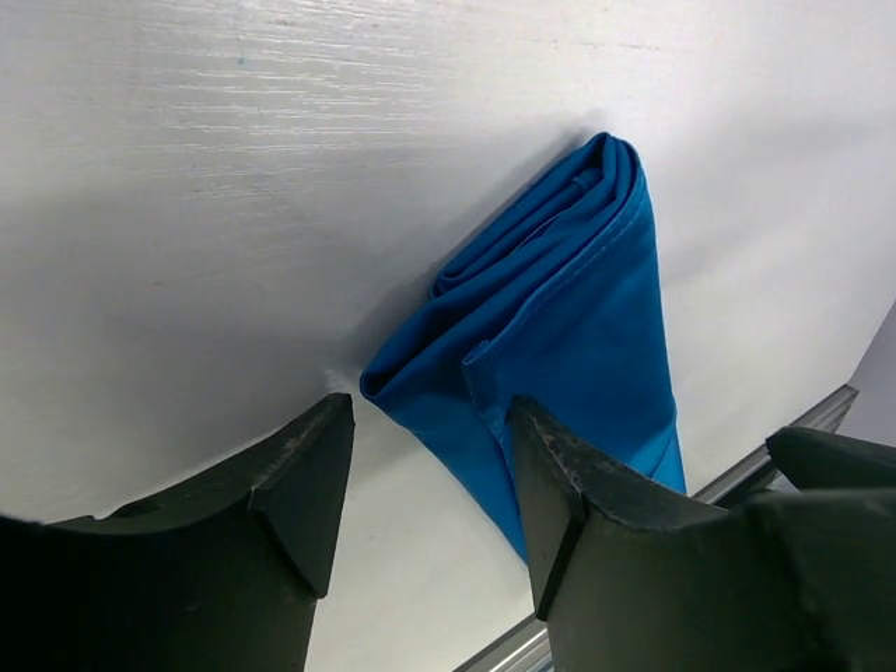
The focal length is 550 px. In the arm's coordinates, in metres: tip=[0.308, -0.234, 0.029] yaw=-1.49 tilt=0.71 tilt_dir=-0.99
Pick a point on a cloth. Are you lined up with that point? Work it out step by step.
Cloth: pixel (546, 311)
Going straight down, the gripper lands at: (413, 388)
Error right in the picture ~ 0.042 m
Error up in the picture ~ 0.014 m
Picture right, in the arm's axes = (cos(yaw), sin(yaw)) = (cos(-1.49), sin(-1.49)) = (0.081, -0.997)
Picture up, in the arm's axes = (-sin(yaw), cos(yaw)) = (0.997, 0.081)
Move = error right * picture right + error up * picture up = 0.042 * (0.081, -0.997) + 0.014 * (0.997, 0.081) = (0.017, -0.041) m
Target = tip + move = (0.308, -0.234) + (0.017, -0.041) = (0.325, -0.275) m
Distance to move = sqrt(0.017**2 + (-0.041)**2) = 0.044 m
Lined up (within 0.02 m)? 0.044 >= 0.02, so no
